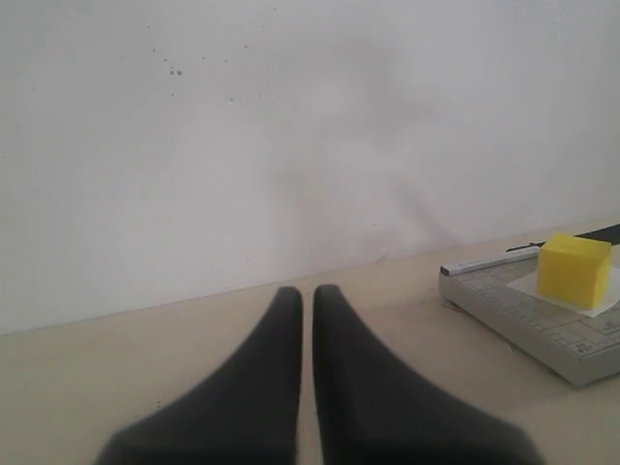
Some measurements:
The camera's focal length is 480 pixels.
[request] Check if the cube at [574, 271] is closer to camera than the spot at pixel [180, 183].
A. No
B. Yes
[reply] B
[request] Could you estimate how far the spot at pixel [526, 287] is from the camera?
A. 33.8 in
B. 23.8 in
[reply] B
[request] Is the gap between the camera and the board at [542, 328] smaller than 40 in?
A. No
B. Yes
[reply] B
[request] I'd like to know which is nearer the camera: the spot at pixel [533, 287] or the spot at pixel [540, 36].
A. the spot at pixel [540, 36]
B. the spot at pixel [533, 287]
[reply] B
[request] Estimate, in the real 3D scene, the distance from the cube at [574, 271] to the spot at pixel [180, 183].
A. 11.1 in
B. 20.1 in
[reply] B
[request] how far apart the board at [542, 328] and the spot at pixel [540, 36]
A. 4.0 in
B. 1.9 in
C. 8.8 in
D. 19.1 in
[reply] D
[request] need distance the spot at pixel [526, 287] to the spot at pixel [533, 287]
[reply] 0.3 in
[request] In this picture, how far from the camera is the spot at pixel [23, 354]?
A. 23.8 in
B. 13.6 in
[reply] A
